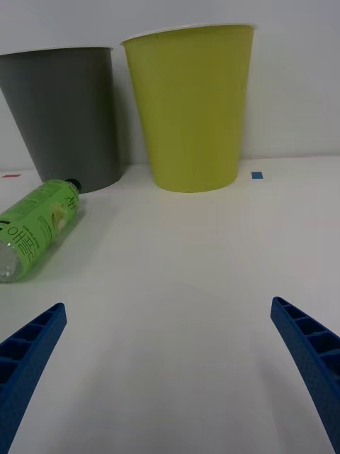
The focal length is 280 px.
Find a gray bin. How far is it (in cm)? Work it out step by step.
Location: (67, 114)
Edge pixels: (17, 126), (116, 116)
Size in pixels = sqrt((116 - 17)^2 + (126 - 116)^2) = 100 px
Physical size ≈ 17.0 cm
Depth = focal length * physical size / size in pixels = 280 * 17.0 / 100 = 47.6 cm
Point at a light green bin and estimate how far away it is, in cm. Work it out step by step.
Location: (192, 107)
Edge pixels: (187, 26), (198, 191)
Size in pixels = sqrt((198 - 187)^2 + (191 - 26)^2) = 165 px
Physical size ≈ 22.8 cm
Depth = focal length * physical size / size in pixels = 280 * 22.8 / 165 = 38.7 cm
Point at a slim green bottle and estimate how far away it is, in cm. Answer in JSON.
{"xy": [36, 225], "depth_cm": 30.8}
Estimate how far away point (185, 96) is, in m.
0.385
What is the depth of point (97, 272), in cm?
30.2
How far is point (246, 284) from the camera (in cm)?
26.6
